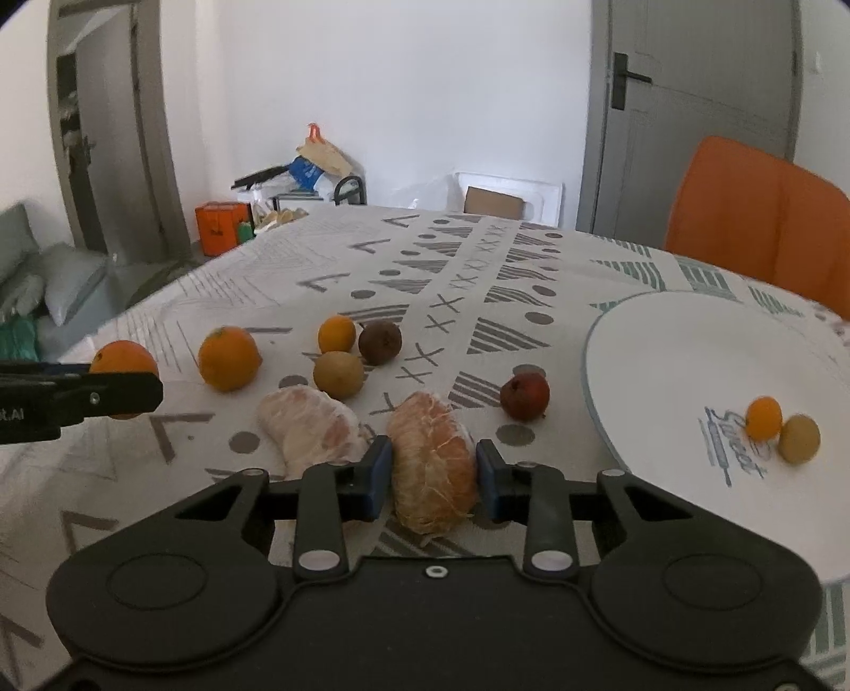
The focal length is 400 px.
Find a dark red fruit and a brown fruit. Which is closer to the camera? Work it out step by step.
Dark red fruit: pixel (525, 396), depth ≈ 18.8 cm
Brown fruit: pixel (380, 342), depth ≈ 22.8 cm
Depths: 18.8 < 22.8
Closer: dark red fruit
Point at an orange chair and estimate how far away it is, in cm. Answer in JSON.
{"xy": [754, 212], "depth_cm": 48.4}
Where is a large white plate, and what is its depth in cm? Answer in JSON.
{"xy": [663, 346], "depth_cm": 21.1}
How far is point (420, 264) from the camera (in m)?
0.340
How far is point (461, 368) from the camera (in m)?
0.231
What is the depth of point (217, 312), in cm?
28.3
